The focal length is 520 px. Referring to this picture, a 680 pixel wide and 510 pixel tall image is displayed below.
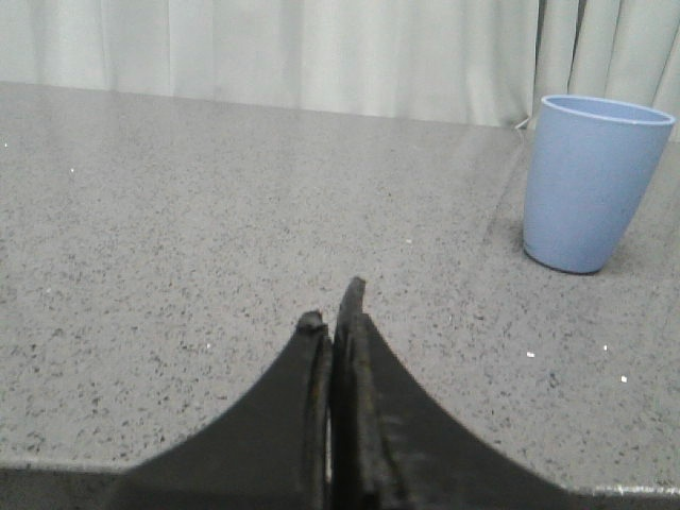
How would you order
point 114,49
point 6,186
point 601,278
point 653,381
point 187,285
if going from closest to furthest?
point 653,381 < point 187,285 < point 601,278 < point 6,186 < point 114,49

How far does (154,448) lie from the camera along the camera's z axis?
0.193 metres

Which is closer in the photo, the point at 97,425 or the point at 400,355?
the point at 97,425

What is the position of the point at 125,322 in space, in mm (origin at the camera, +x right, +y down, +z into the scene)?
(-107, 45, 261)

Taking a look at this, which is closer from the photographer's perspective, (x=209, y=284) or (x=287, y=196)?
(x=209, y=284)

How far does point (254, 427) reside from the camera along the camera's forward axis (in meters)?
0.071

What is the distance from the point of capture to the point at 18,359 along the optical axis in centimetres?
23.0

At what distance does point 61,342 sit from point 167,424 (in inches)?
3.02

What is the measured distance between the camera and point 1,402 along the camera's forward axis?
20.7 centimetres

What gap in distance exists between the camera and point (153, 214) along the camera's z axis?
38.6 cm

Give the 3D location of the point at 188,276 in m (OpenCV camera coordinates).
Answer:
(-0.090, 0.027, 0.307)

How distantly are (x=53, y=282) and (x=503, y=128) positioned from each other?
0.668 meters

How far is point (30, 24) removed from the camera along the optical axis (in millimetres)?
729

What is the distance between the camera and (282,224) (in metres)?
0.389

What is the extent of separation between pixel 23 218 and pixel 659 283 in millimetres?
434

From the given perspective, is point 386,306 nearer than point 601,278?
Yes

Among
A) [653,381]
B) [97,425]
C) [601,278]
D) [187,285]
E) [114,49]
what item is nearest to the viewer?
[97,425]

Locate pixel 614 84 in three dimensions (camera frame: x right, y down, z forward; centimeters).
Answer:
(40.2, -21.6, 77.1)

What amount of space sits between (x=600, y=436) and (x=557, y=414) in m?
0.018

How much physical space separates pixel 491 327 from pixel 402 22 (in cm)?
55.6

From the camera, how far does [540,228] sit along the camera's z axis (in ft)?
1.172

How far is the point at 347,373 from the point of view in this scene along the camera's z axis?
97 millimetres

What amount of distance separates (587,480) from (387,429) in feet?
0.544
